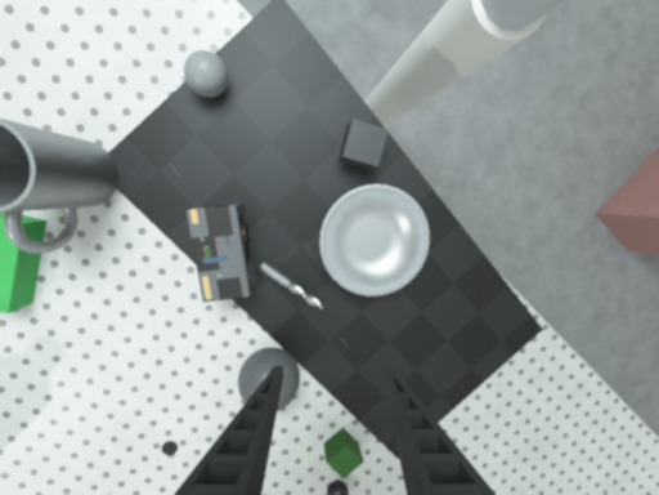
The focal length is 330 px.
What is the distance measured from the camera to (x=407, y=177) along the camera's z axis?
373 millimetres

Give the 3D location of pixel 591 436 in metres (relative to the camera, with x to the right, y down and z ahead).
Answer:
(0.374, 0.270, 0.468)

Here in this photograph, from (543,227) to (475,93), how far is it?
1.736ft

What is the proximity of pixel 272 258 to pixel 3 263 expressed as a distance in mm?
249

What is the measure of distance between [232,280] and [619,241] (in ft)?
4.830

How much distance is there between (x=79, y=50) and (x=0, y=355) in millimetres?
325

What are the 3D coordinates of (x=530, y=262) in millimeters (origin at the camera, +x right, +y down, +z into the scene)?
(730, 54, 1187)

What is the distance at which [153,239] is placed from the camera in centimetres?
35.1

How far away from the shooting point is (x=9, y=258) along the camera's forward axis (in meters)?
0.307

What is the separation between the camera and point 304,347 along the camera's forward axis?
39.0cm

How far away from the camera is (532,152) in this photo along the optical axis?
1.121 metres

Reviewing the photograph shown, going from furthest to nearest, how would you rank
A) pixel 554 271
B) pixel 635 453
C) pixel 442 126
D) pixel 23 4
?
pixel 554 271, pixel 442 126, pixel 635 453, pixel 23 4

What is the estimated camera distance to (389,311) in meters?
0.397

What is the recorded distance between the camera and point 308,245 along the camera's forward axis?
37.1 cm

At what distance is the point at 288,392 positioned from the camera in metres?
0.333

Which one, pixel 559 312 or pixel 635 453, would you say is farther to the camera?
pixel 559 312

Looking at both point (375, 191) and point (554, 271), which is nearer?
point (375, 191)

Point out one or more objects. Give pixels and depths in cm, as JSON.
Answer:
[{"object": "cube", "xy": [362, 145], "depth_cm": 32.4}, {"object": "bowl", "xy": [375, 240], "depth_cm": 37.6}, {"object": "box", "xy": [222, 252], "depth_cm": 30.0}, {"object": "mug", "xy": [52, 179], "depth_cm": 24.2}, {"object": "ball", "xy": [261, 366], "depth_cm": 33.1}]
